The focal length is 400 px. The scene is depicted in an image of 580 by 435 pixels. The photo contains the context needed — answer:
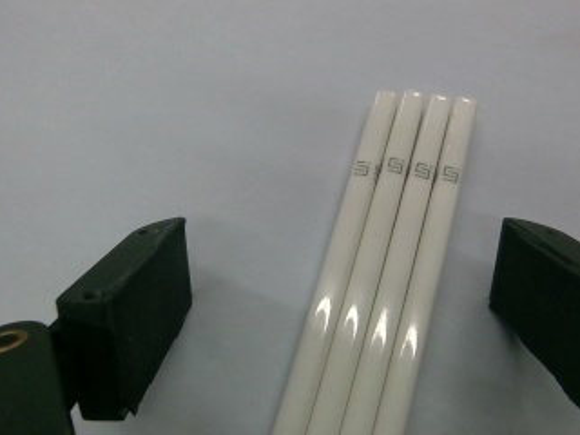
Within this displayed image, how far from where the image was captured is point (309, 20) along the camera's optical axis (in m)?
0.15

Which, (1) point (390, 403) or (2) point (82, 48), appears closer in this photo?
(1) point (390, 403)

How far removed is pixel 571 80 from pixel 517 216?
63 millimetres

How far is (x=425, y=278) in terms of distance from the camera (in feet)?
0.32

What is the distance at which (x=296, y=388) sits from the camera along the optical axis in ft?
0.29

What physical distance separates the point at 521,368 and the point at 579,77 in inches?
4.22

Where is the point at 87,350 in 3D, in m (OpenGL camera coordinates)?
(-0.028, -0.019, -0.056)

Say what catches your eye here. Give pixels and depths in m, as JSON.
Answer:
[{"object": "pale blue mat", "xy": [151, 116], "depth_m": 0.133}]

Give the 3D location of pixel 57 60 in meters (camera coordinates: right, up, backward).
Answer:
(-0.085, 0.058, -0.148)

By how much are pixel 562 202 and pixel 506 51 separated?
0.06 metres

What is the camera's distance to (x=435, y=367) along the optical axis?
92 millimetres

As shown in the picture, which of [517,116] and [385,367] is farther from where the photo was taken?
[517,116]

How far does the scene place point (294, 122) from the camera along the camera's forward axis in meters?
0.13

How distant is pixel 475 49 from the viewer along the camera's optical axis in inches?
5.57

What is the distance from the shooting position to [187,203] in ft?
0.38

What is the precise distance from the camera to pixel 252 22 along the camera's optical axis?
0.15m

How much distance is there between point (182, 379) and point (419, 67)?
4.90 inches

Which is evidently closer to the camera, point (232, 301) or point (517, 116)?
point (232, 301)
